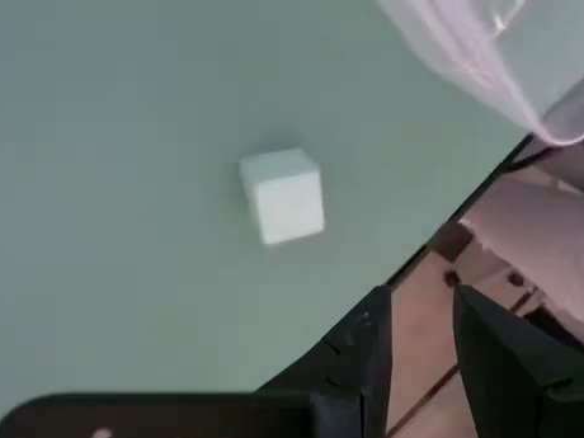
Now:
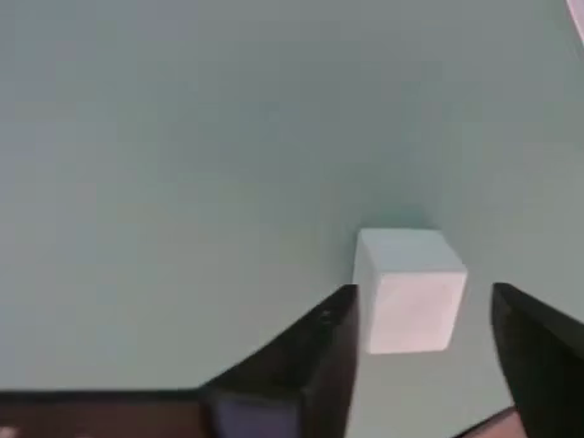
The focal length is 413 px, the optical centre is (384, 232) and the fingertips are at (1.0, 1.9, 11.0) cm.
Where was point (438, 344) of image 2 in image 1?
[317, 227]
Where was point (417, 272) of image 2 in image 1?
[282, 174]
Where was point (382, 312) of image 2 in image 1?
[266, 212]
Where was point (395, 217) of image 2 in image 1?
[265, 142]
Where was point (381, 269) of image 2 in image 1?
[257, 181]
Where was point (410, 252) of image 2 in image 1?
[278, 163]
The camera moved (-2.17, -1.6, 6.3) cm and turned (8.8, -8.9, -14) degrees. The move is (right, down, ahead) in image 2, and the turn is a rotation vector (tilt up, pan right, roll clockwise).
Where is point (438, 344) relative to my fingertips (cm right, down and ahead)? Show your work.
Match in image 1: (317, 227)
Lens distortion: small
Without the rotation = (317, 227) rotated by (-8.8, 8.9, 14) degrees = (376, 282)
Parallax in x = 376 - 438 = -62 px
Pixels from centre = 376 - 384 = -8 px
Depth = (focal length * move right - pixels from centre * move ahead) / parallax = (413 * (-2.17) - (-8) * 6.3) / (-62) = (-896.21 - (-50.4)) / (-62) = -845.81 / (-62) = 13.6 cm
Right of the camera = (x - centre x) * depth / focal length = (438 - 384) * 13.6 / 413 = 1.8 cm
Down from the camera = (y - centre y) * depth / focal length = (344 - 232) * 13.6 / 413 = 3.7 cm
From the fingertips = (right, down, depth) - fingertips = (1.8, 3.7, 13.6) - (1.0, 1.9, 11.0) = (0.8, 1.8, 2.6) cm
Between the fingers? no
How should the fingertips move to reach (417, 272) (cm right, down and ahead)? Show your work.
Match in image 1: (282, 174)
Lens distortion: small
Without the rotation = (282, 174) rotated by (-8.8, 8.9, 14) degrees = (357, 224)
Parallax in x = 357 - 417 = -60 px
Pixels from centre = 357 - 384 = -27 px
Depth = (focal length * move right - pixels from centre * move ahead) / parallax = (413 * (-2.17) - (-27) * 6.3) / (-60) = (-896.21 - (-170.1)) / (-60) = -726.11 / (-60) = 12.1 cm
Right of the camera = (x - centre x) * depth / focal length = (417 - 384) * 12.1 / 413 = 1.0 cm
Down from the camera = (y - centre y) * depth / focal length = (272 - 232) * 12.1 / 413 = 1.2 cm
From the fingertips = (right, down, depth) - fingertips = (1.0, 1.2, 12.1) - (1.0, 1.9, 11.0) = (0.0, -0.7, 1.1) cm
Between the fingers? maybe
